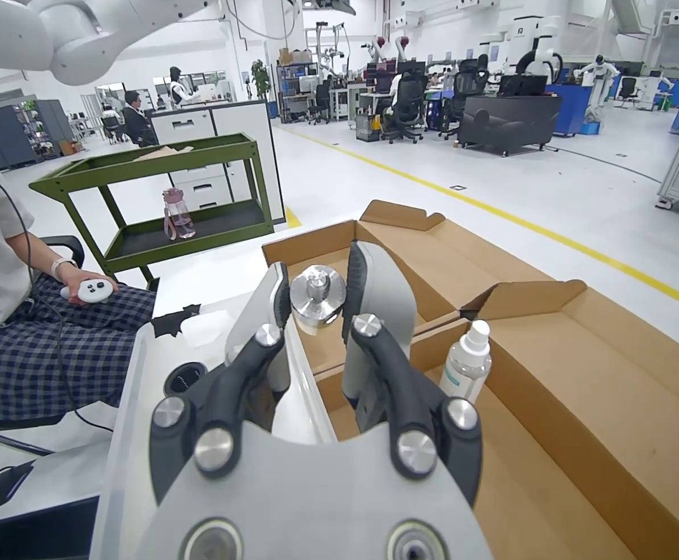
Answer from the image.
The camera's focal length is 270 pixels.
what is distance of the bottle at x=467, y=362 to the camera Estimated at 0.26 metres.
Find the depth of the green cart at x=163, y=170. About 0.84 metres.
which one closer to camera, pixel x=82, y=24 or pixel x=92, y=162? Pixel x=82, y=24, it seems.
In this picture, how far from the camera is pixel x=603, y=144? Depth: 3.88 metres.
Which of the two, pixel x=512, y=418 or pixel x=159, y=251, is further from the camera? Pixel x=159, y=251 sits farther back.
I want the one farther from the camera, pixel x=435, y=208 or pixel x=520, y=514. Farther: pixel x=435, y=208
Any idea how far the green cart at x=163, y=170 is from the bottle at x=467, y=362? ~1.02 metres
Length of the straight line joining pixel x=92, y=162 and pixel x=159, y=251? About 0.46 metres apart.
